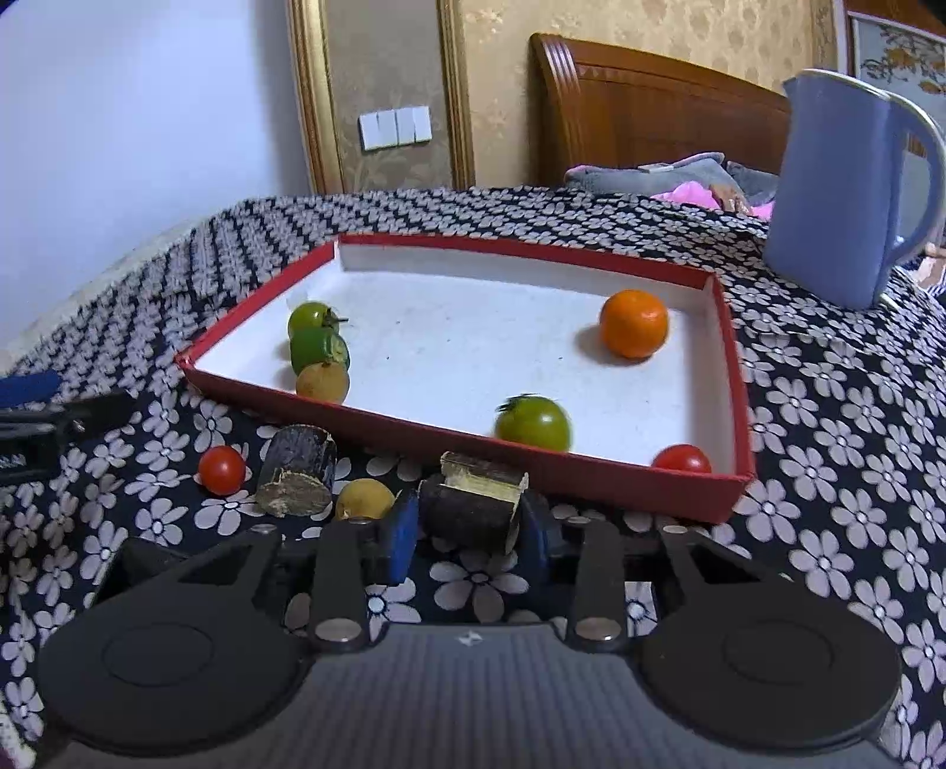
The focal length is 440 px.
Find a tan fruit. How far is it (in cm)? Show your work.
Position in the image: (323, 382)
Opposite edges: (295, 382), (349, 382)
Span in the image = 349 - 295 = 54 px
True span ≈ 2.9 cm
Distance = focal length * true span / span in the image = 440 * 2.9 / 54 = 23.6 cm
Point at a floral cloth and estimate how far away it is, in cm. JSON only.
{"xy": [828, 450], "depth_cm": 18.2}
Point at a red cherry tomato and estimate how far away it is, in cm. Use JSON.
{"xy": [222, 469], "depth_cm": 18.8}
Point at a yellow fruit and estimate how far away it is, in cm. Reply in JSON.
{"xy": [365, 498], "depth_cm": 16.8}
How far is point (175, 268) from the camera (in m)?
0.504
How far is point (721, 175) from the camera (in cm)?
111.0
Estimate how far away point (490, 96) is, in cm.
98.1
